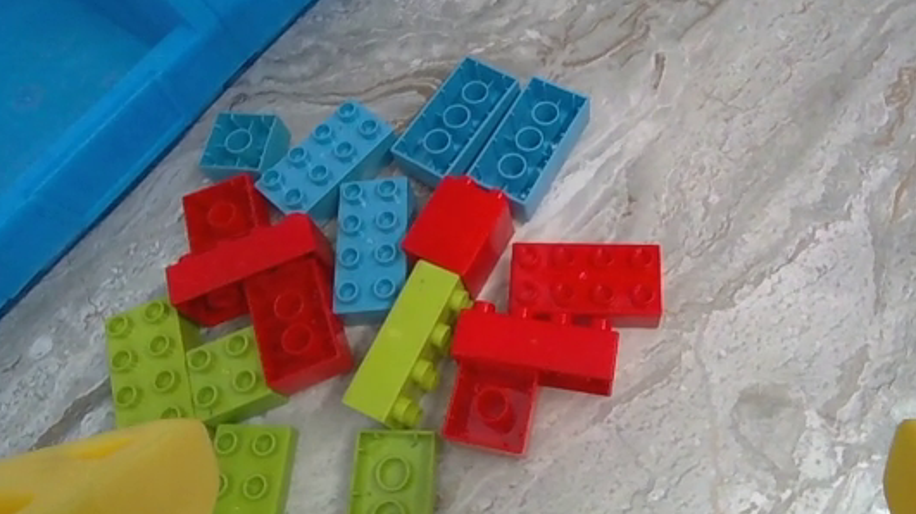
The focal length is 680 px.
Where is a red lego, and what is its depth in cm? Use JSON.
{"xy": [463, 230], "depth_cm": 28.6}
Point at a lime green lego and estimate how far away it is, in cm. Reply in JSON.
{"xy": [397, 371], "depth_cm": 26.1}
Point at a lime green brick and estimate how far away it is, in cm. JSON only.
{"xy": [152, 340], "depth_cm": 28.2}
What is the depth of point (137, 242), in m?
0.330
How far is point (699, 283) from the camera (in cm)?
30.0
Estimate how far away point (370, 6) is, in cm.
39.0
